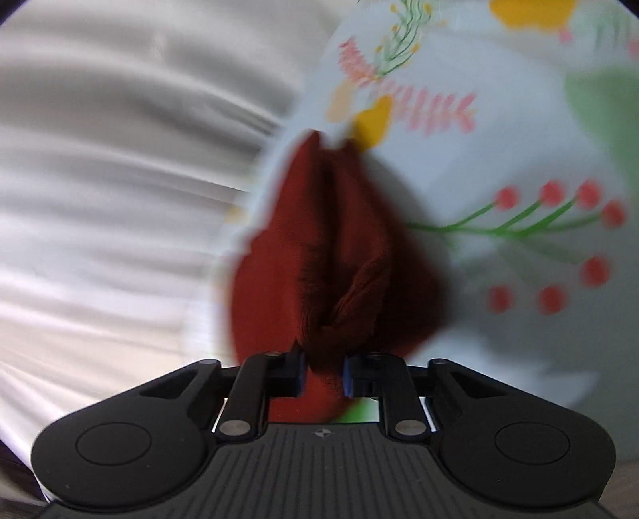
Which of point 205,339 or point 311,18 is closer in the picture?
point 311,18

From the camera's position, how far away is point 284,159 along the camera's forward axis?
0.396m

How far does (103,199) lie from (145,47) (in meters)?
0.314

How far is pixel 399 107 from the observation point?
8.24 inches

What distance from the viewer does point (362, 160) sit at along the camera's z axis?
0.244 m

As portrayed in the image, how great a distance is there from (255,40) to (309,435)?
494mm

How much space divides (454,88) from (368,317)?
0.163 m

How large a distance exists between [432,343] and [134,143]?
501mm

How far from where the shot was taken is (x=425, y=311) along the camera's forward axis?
0.150 meters

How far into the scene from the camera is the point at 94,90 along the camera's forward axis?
31.2 cm

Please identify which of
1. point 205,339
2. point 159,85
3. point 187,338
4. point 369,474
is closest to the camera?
point 369,474

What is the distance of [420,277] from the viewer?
0.506 ft

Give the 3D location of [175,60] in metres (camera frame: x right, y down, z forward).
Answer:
(-0.220, -0.321, 0.331)

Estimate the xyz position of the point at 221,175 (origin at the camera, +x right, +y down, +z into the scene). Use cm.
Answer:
(-17.3, -17.1, 49.2)

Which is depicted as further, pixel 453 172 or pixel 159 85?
pixel 159 85

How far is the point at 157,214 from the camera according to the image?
54.6 cm

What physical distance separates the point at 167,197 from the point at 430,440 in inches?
23.90

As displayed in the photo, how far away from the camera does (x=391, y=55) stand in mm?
222

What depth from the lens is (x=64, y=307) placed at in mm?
608

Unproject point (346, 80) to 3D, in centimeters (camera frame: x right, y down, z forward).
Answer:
(3.0, -21.6, 28.9)

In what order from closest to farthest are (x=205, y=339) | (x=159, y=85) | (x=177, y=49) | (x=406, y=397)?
1. (x=406, y=397)
2. (x=177, y=49)
3. (x=159, y=85)
4. (x=205, y=339)

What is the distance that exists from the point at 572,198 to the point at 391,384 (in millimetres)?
116
